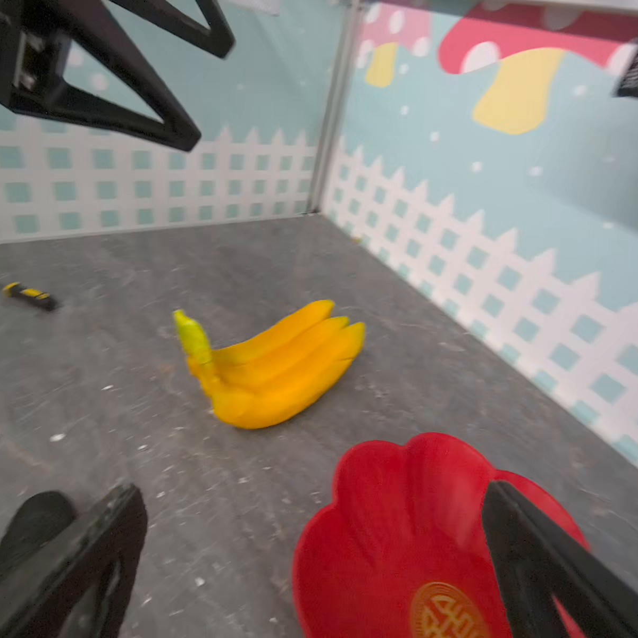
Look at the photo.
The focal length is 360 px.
In this gripper-camera shot, is the yellow-green oblong fruit @ (x=245, y=351) positioned within 5 inches of the fingertips, measured point to point? Answer yes or no. No
As the frame is displayed, does the yellow-green oblong fruit @ (x=245, y=351) sit down or up from the red bowl @ (x=394, y=572)? Up
With the red bowl @ (x=394, y=572) as reference, answer right or left: where is the yellow-green oblong fruit @ (x=245, y=351) in the image? Left
